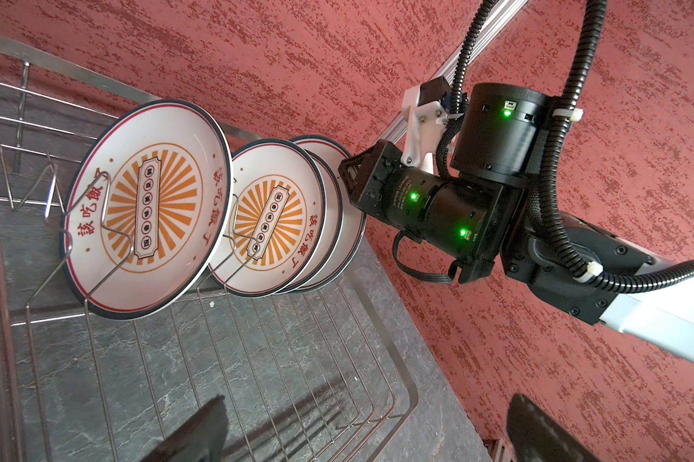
If the robot picked up the cream plate seen at (321, 145), it would carry it to the dish rack seen at (83, 387) by moving it to the left in the frame.
Camera depth of the dish rack seen at (83, 387) relative to the cream plate seen at (321, 145): closer.
Vertical direction in the photo, the dish rack seen at (83, 387) to the cream plate seen at (321, 145): up.
